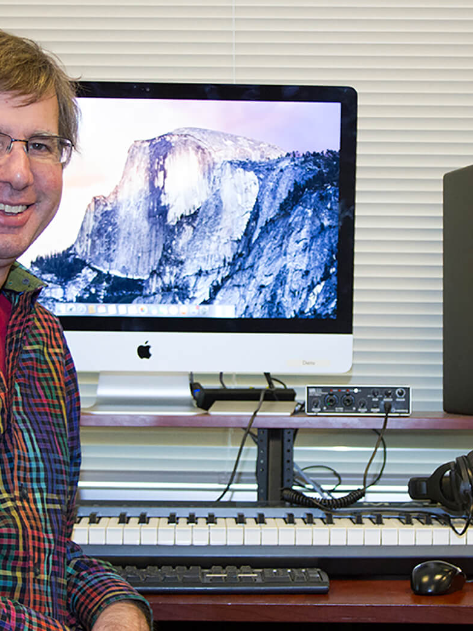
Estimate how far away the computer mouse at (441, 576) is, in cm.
129.5
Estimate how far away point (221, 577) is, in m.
1.288
